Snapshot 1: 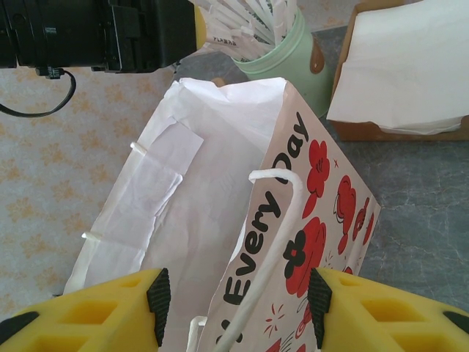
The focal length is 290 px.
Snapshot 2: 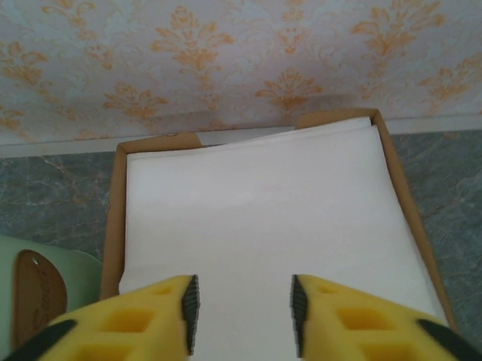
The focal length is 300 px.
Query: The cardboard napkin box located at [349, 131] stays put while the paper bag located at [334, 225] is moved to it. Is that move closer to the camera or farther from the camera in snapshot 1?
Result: farther
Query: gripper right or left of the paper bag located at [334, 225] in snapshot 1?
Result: left
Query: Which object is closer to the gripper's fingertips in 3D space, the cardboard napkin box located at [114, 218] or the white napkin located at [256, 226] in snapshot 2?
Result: white napkin
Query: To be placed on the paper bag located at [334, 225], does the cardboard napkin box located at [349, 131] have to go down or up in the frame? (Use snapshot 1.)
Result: down
